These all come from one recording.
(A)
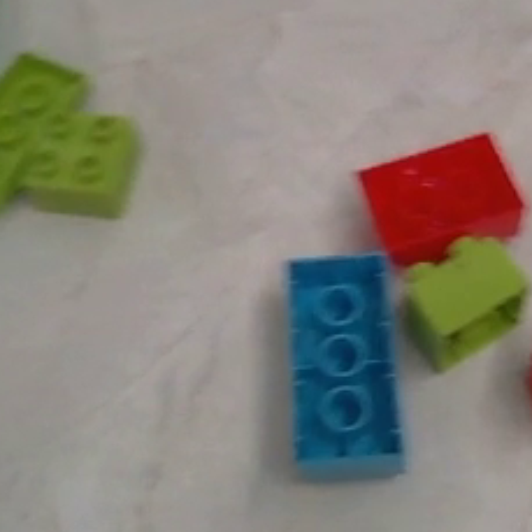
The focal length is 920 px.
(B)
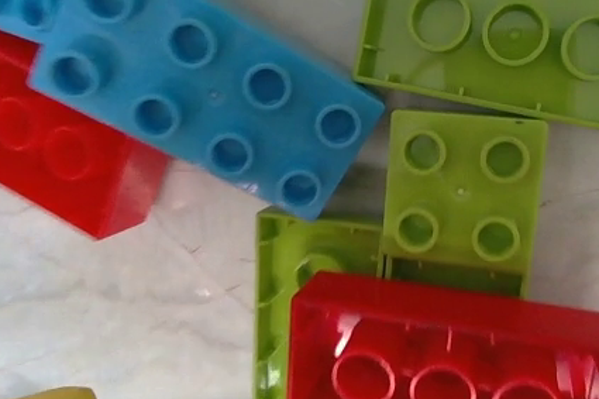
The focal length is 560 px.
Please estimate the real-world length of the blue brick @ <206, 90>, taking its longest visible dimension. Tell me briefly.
Roughly 62 millimetres at its longest.
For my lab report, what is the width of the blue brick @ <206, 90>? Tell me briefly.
Best guess: 32 millimetres.
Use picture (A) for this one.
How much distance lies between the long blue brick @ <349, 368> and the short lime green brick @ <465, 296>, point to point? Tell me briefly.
Best guess: 41 millimetres.
